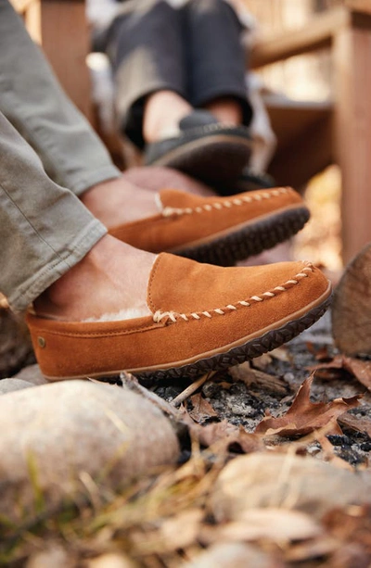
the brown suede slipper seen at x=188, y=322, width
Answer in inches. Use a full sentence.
The width of the brown suede slipper seen at x=188, y=322 is 4.5 inches.
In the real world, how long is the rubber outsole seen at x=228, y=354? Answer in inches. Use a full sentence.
The maximum extent of the rubber outsole seen at x=228, y=354 is roughly 10.3 inches.
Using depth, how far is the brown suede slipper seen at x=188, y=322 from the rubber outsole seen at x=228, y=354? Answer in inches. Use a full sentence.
From the brown suede slipper seen at x=188, y=322 to the rubber outsole seen at x=228, y=354 it is 1.9 inches.
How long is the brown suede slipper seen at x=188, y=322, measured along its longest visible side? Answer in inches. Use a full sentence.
The longest side of the brown suede slipper seen at x=188, y=322 is approximately 11.1 inches.
